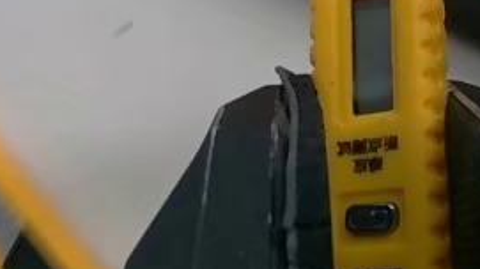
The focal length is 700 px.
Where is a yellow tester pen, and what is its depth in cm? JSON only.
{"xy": [374, 64], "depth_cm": 8.5}
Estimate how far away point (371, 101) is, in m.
0.084
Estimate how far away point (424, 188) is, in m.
0.080
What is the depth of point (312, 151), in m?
0.072
